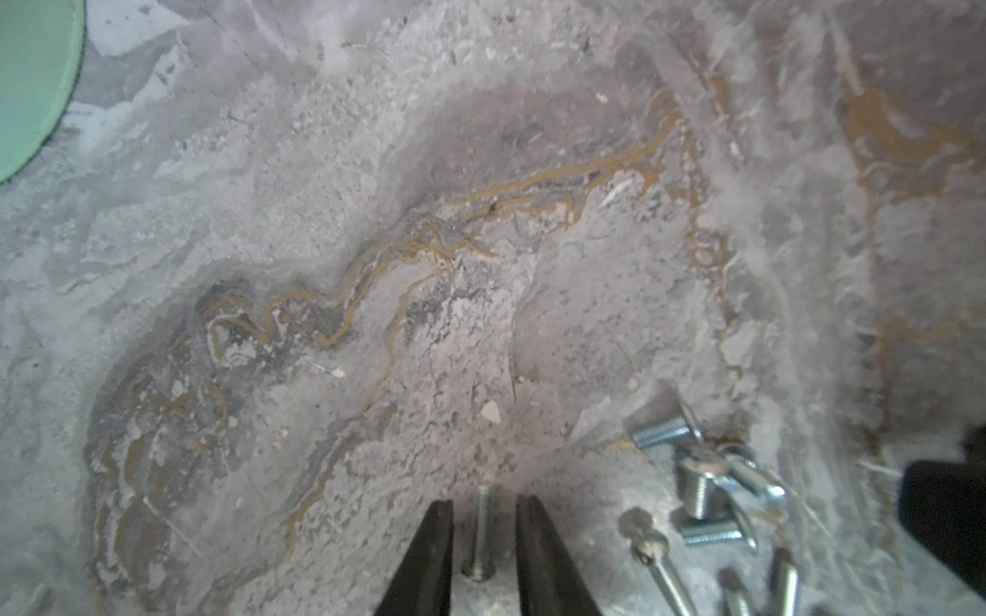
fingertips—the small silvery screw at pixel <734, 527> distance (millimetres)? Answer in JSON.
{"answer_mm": 64}
